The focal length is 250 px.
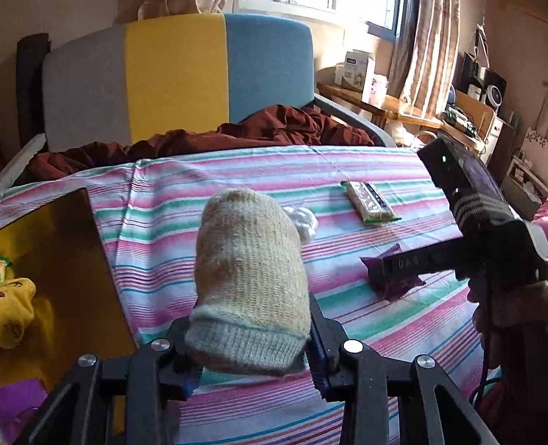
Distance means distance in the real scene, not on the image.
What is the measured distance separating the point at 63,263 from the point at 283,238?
0.281 meters

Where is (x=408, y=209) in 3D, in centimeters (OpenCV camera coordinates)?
(23.1, -2.3, 38.6)

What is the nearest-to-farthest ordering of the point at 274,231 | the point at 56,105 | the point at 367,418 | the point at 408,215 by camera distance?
1. the point at 367,418
2. the point at 274,231
3. the point at 408,215
4. the point at 56,105

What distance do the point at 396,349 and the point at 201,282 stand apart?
0.660 feet

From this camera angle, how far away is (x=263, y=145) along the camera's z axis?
501mm

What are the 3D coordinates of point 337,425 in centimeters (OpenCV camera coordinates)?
(5.1, 15.0, 13.8)

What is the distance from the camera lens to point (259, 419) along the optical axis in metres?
0.139

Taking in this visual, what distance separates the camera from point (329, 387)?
0.064 m

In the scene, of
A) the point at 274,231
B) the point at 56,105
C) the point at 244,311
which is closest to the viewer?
the point at 244,311

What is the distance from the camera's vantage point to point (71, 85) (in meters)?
0.602

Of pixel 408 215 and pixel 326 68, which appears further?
pixel 326 68

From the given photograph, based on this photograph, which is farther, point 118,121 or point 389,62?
point 389,62

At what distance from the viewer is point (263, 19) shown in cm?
76.7

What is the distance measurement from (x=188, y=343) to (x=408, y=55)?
6.192ft

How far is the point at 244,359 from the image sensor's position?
0.069 meters

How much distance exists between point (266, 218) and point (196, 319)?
4.8 centimetres

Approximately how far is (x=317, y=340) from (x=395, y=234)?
295 mm

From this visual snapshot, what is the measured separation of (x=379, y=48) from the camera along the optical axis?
1241 mm

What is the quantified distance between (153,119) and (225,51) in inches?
14.82

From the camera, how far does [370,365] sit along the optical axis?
6.5 centimetres

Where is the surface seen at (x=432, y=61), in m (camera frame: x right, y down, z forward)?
(1.058, -1.053, 1.146)

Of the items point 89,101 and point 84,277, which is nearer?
point 84,277

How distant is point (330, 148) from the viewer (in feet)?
1.746
